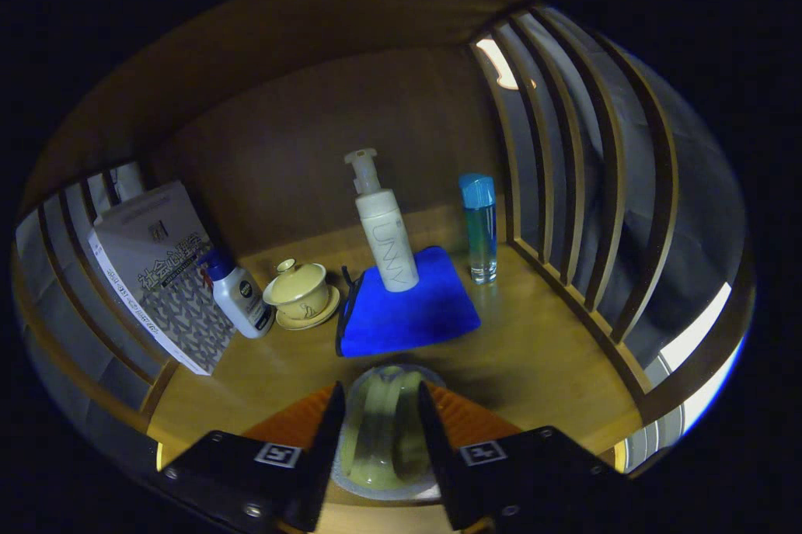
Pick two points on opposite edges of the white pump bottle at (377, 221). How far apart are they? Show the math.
True size: about 4.3 cm
Edges: (362, 227), (400, 213)
Size in pixels = sqrt((400 - 362)^2 + (227 - 213)^2) = 40 px
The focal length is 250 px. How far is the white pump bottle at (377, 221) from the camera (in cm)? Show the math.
Depth = focal length * true size / size in pixels = 250 * 4.3 / 40 = 26.9 cm
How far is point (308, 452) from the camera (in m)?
0.064
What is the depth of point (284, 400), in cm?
20.8
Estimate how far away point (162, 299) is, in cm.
21.0
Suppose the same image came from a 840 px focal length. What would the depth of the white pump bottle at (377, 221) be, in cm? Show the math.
Depth = focal length * true size / size in pixels = 840 * 4.3 / 40 = 90.3 cm
